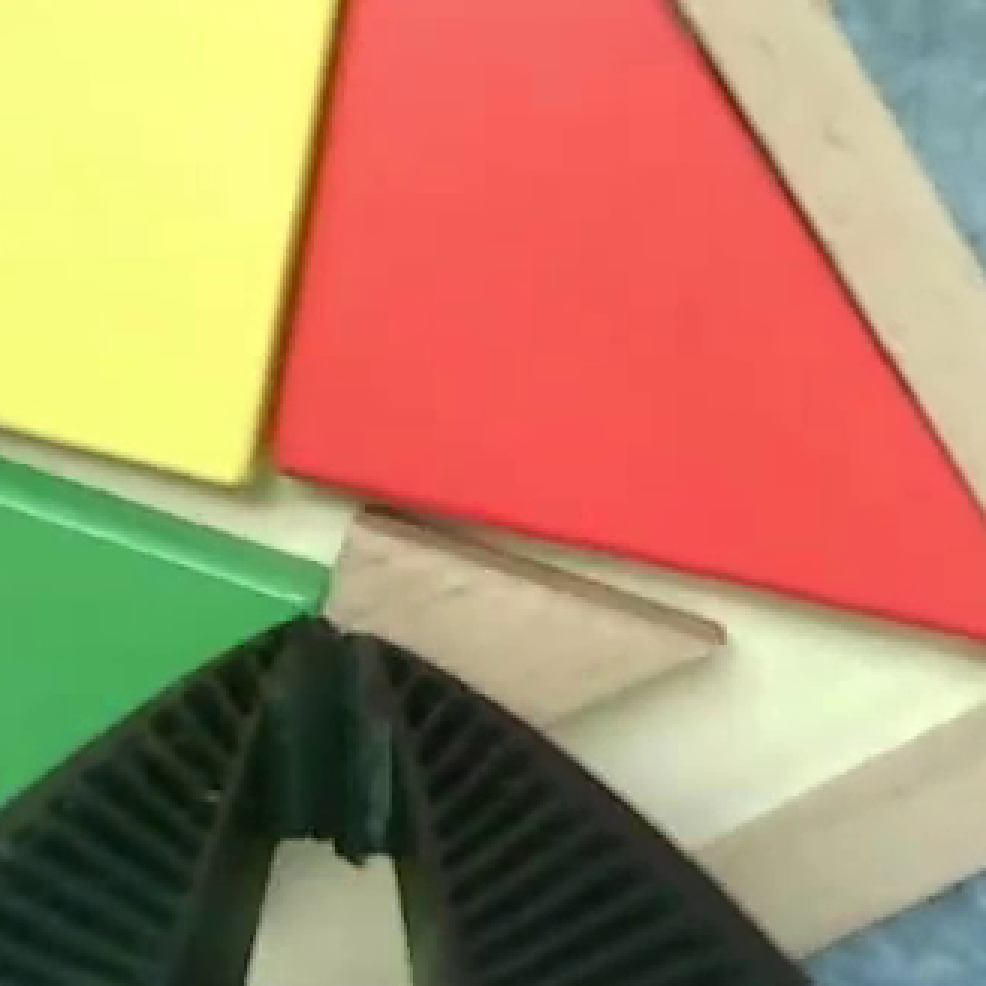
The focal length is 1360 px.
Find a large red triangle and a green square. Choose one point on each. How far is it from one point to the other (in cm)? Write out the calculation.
Large red triangle: at (580, 327), depth: about 11.2 cm
Green square: at (82, 598), depth: about 12.4 cm
Gap across the image: about 5.0 cm
Depth gap = 12.4 - 11.2 = 1.2 cm
Straight-line distance = sqrt(gap across the image^2 + depth gap^2) = sqrt(5.0^2 + 1.2^2) = 5.1 cm
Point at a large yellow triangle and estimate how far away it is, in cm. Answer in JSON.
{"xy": [16, 221], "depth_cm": 11.8}
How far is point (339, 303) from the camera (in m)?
0.12
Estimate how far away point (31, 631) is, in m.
0.12
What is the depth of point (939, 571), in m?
0.11
